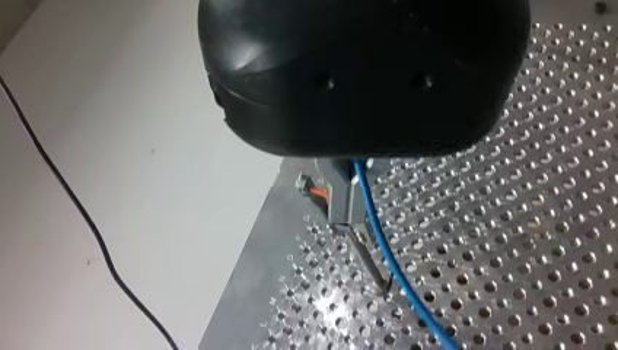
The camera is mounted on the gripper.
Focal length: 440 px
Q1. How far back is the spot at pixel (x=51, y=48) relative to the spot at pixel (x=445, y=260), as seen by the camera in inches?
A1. ~64.7 in.

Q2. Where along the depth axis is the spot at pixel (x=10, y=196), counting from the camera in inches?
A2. ~60.0 in.

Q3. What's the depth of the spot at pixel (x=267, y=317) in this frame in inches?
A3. ~14.7 in.

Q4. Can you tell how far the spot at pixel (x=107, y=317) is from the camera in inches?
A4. ~46.5 in.

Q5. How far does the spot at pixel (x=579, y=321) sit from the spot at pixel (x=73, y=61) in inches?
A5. ~82.2 in.

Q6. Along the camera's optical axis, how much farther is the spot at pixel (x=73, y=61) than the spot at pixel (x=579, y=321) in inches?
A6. ~62.4 in.

